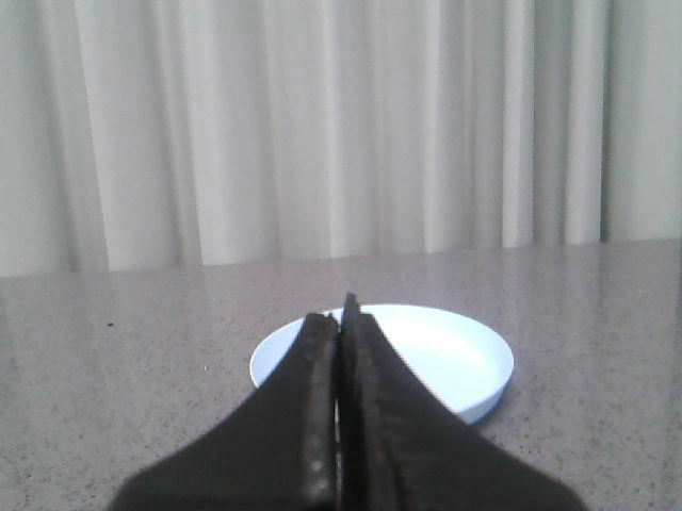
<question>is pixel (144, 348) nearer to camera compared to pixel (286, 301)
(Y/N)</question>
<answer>Y</answer>
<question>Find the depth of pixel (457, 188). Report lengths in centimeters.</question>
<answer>about 71.9 centimeters</answer>
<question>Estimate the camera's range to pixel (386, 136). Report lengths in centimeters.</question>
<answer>about 70.9 centimeters</answer>
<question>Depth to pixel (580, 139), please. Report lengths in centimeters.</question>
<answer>about 70.8 centimeters</answer>
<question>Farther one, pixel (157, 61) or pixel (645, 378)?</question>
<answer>pixel (157, 61)</answer>
